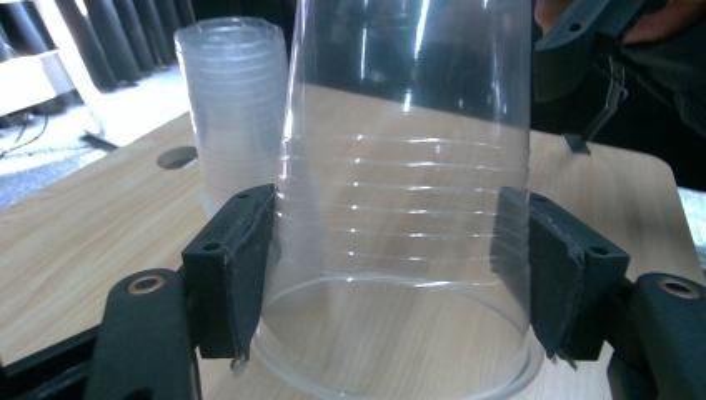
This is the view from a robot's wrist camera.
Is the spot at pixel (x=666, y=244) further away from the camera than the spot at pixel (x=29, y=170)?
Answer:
no
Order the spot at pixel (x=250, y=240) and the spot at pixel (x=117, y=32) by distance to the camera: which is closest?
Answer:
spot at pixel (x=250, y=240)
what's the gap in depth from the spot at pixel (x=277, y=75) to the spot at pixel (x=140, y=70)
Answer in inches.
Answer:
76.3
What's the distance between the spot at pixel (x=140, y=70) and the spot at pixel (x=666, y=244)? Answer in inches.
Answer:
98.1
